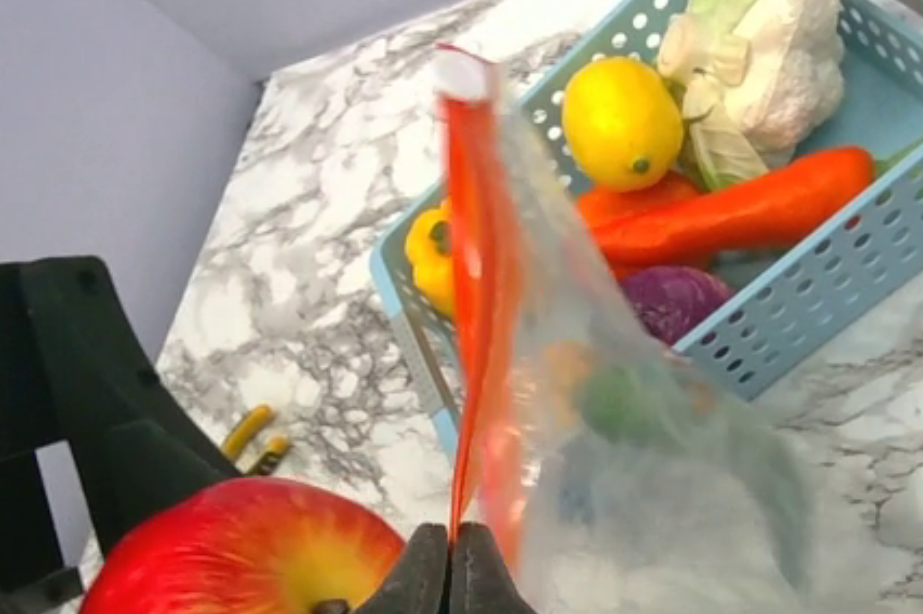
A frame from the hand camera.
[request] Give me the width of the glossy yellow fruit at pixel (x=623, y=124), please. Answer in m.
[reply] Around 0.051 m
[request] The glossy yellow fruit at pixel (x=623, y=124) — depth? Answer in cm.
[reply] Around 38.9 cm
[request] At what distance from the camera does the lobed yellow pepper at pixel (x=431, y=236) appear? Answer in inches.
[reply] Around 19.3 in
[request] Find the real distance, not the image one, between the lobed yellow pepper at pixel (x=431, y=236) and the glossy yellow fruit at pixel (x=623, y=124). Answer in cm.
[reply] Around 14.2 cm
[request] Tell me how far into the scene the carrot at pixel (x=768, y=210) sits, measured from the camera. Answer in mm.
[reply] Around 387 mm
